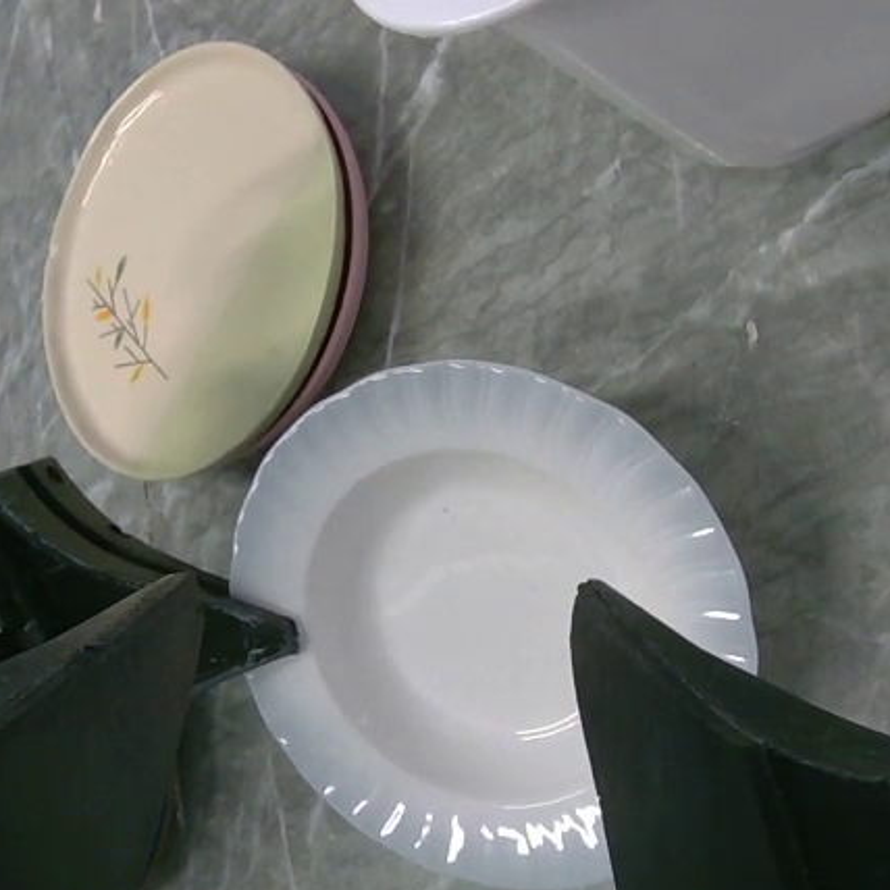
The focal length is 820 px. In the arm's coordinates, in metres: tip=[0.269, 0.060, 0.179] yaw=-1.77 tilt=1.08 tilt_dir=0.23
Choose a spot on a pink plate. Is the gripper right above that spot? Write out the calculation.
Pink plate: at (358, 248)
Going straight down, the gripper lands at: (652, 575)
Gap right in the picture ~ -0.132 m
Gap up in the picture ~ 0.134 m
Picture right, in the arm's axes = (cos(yaw), sin(yaw)) = (cos(-1.77), sin(-1.77)) = (-0.198, -0.980)
Picture up, in the arm's axes = (-sin(yaw), cos(yaw)) = (0.980, -0.198)
Move = gap right * picture right + gap up * picture up = -0.132 * (-0.198, -0.980) + 0.134 * (0.980, -0.198) = (0.157, 0.103) m
New position = tip + move = (0.269, 0.060) + (0.157, 0.103) = (0.426, 0.163) m
Distance to move = sqrt(0.157**2 + 0.103**2) = 0.188 m
Lined up (within 0.02 m)? 0.188 >= 0.02, so no
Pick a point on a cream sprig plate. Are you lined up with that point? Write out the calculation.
Cream sprig plate: at (196, 250)
Going straight down, the gripper lands at: (652, 575)
Gap right in the picture ~ -0.223 m
Gap up in the picture ~ 0.150 m
Picture right, in the arm's axes = (cos(yaw), sin(yaw)) = (cos(-1.77), sin(-1.77)) = (-0.198, -0.980)
Picture up, in the arm's axes = (-sin(yaw), cos(yaw)) = (0.980, -0.198)
Move = gap right * picture right + gap up * picture up = -0.223 * (-0.198, -0.980) + 0.150 * (0.980, -0.198) = (0.191, 0.189) m
New position = tip + move = (0.269, 0.060) + (0.191, 0.189) = (0.460, 0.249) m
Distance to move = sqrt(0.191**2 + 0.189**2) = 0.269 m
Lined up (within 0.02 m)? 0.269 >= 0.02, so no
